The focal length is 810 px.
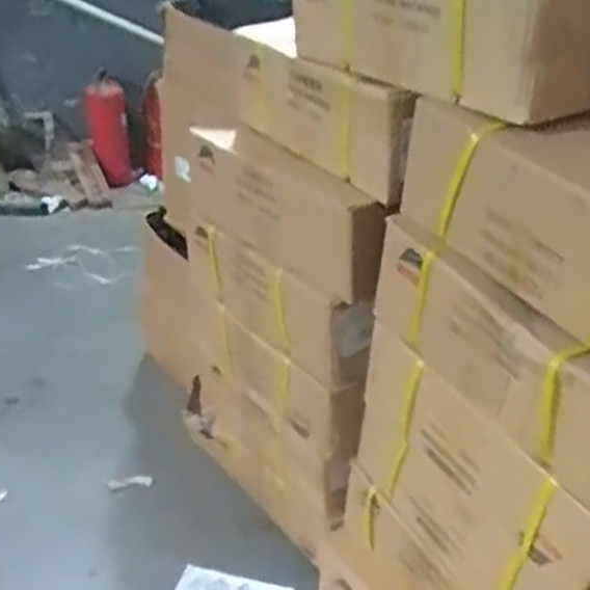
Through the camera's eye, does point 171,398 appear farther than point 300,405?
Yes

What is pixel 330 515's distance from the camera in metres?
1.445

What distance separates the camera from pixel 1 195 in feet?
8.709

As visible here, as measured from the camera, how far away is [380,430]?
1244 mm

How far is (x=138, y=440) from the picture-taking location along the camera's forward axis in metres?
1.877

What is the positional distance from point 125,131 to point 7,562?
5.447 feet

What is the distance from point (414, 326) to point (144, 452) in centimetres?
96.2

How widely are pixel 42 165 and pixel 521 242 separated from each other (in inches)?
82.14

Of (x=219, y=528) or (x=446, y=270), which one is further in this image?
(x=219, y=528)

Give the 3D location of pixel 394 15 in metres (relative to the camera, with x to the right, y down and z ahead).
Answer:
(0.130, -0.365, 1.068)

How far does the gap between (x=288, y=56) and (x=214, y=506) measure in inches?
36.85

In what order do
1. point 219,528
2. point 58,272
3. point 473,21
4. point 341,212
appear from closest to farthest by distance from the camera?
point 473,21 < point 341,212 < point 219,528 < point 58,272

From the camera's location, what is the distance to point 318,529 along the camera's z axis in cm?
149.0

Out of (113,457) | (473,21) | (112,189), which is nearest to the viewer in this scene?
(473,21)

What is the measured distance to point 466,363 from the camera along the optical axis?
0.994 meters

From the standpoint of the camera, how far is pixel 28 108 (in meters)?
2.574

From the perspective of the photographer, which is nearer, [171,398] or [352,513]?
[352,513]

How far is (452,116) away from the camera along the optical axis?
3.406 feet

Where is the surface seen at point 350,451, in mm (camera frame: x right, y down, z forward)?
(93, 262, 1351)

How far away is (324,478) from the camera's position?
1.421 meters

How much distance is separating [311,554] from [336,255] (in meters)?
0.615

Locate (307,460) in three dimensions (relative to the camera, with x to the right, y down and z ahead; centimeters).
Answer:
(2.3, 29.7, 144.8)

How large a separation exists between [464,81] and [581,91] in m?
0.139
